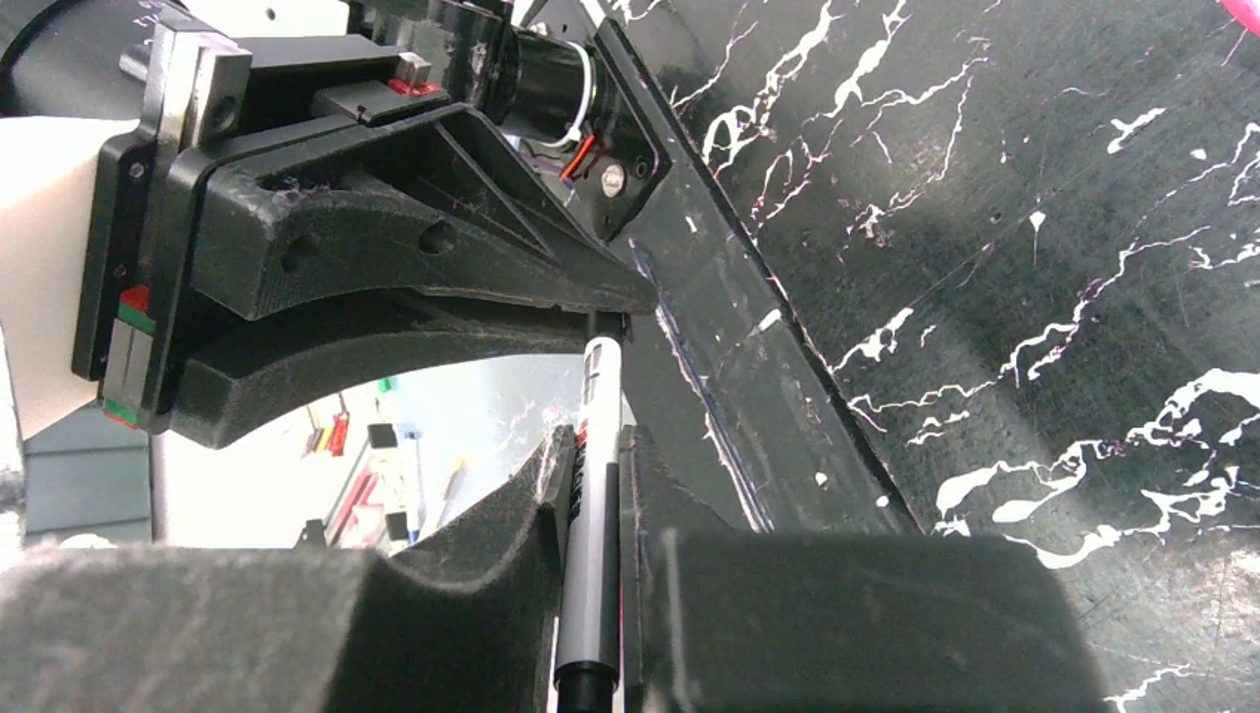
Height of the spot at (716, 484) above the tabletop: 0.0 centimetres
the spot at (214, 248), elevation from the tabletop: 22.9 centimetres
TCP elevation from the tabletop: 15.4 centimetres
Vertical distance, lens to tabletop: 24.1 centimetres
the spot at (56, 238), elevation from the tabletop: 24.9 centimetres
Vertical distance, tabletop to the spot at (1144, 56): 0.0 centimetres
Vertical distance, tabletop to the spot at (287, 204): 22.0 centimetres
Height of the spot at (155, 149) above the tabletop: 23.7 centimetres
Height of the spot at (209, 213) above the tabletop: 23.0 centimetres
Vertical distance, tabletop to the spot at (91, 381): 24.6 centimetres
